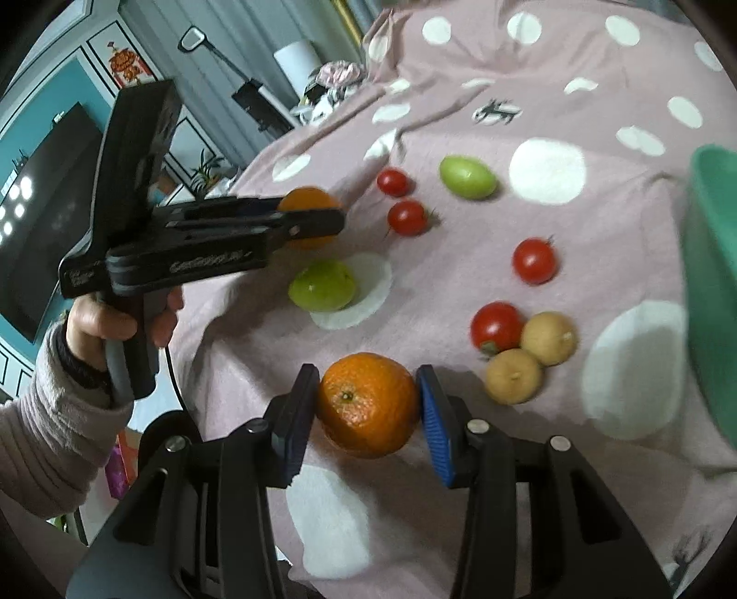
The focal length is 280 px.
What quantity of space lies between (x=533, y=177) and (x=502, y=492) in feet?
0.774

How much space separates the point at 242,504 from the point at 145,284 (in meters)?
0.100

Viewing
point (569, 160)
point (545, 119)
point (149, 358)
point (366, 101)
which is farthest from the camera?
point (366, 101)

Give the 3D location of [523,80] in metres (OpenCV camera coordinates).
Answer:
(0.276, -0.400, 0.337)

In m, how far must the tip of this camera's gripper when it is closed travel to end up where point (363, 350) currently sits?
0.052

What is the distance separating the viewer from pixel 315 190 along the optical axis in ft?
0.609

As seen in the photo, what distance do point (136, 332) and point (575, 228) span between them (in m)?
0.302

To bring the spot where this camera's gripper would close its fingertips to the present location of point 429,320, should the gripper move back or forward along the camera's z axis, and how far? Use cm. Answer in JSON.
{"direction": "forward", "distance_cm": 4.5}

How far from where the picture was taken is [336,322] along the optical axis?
0.203 meters

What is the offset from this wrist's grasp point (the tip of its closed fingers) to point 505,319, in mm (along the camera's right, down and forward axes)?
(67, -28, 1)

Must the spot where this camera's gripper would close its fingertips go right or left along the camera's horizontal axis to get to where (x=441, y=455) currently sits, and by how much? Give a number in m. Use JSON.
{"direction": "right", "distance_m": 0.020}

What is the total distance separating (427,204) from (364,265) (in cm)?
8.1

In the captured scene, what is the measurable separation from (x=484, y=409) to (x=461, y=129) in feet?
1.018

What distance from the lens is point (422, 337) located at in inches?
6.68

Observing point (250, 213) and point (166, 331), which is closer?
point (166, 331)

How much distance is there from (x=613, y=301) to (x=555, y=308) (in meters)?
0.038

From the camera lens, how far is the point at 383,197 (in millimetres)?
265

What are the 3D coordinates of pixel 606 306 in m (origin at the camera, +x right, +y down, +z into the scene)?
(0.131, 0.003, 0.116)

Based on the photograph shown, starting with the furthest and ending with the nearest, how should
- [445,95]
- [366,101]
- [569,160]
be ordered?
[366,101], [445,95], [569,160]

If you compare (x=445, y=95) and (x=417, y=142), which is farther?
(x=445, y=95)

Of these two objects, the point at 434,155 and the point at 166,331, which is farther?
the point at 434,155

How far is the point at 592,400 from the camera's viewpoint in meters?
0.098

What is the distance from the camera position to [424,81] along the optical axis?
1.418 feet

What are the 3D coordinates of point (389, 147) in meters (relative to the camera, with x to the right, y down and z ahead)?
(0.021, -0.166, 0.274)

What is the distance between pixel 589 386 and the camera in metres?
0.103

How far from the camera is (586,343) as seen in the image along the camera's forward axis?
11.6cm

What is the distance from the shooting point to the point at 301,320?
21.6cm
